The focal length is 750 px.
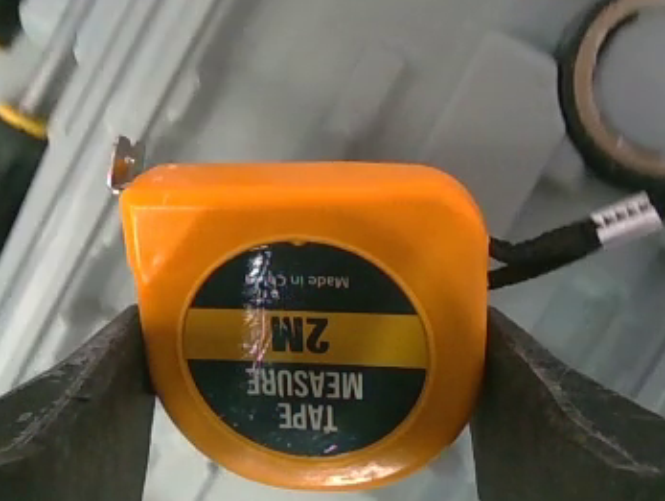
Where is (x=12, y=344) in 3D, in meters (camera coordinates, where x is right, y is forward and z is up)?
(-0.073, 0.171, -0.021)

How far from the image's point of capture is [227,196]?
0.377ft

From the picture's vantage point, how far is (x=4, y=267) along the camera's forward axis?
16.7 centimetres

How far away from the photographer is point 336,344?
120 mm

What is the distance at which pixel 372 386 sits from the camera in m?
0.122

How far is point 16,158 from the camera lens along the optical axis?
6.45 inches

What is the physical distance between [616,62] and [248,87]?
0.078m

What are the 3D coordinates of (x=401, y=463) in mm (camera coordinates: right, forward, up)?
(12, 126, -36)

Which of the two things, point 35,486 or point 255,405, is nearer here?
point 35,486

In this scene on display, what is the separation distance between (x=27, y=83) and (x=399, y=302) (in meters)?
0.107

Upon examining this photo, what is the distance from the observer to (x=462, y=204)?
0.114m

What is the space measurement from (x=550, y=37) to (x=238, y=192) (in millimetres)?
82

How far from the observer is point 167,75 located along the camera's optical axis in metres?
0.158

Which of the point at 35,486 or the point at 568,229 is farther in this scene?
the point at 568,229

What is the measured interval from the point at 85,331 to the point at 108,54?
0.066 metres

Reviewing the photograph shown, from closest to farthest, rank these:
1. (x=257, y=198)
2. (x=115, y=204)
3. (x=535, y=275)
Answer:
1. (x=257, y=198)
2. (x=535, y=275)
3. (x=115, y=204)

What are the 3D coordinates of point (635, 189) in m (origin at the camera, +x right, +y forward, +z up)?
(0.061, 0.151, 0.012)

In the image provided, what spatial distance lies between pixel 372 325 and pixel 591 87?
0.231ft

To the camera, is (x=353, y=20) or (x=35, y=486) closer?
(x=35, y=486)

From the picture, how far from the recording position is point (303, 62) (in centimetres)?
16.7

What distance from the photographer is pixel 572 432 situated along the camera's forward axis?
0.089 m

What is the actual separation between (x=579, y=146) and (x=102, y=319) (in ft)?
0.384

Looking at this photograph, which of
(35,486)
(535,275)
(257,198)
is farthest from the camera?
(535,275)
